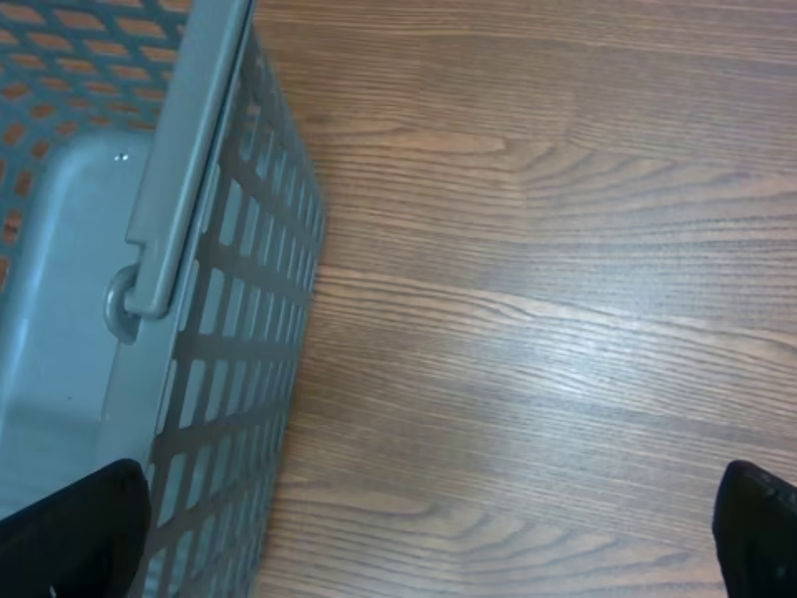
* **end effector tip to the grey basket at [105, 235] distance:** 44 cm
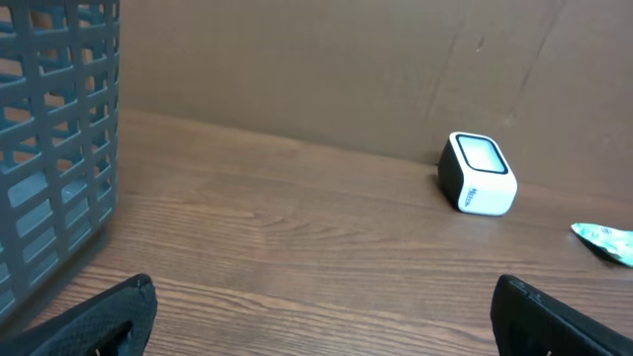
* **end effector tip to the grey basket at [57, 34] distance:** 21 cm
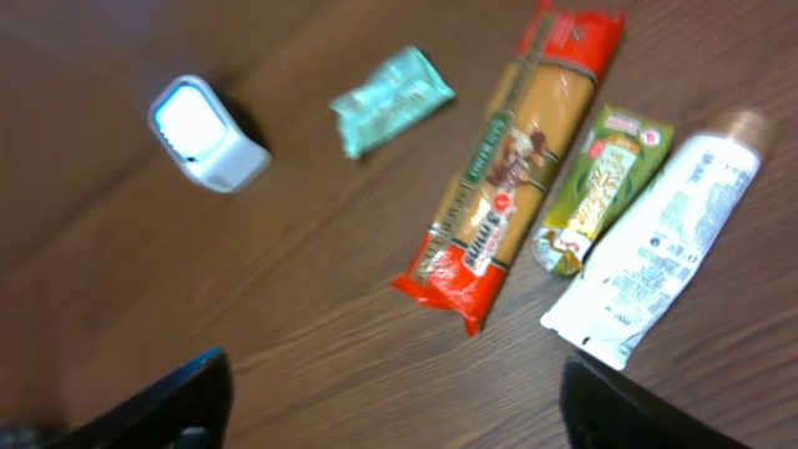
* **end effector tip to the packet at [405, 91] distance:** 38 cm
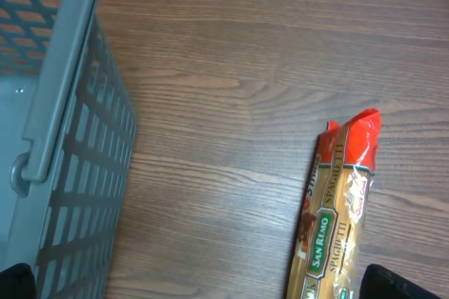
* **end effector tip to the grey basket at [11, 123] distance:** 45 cm
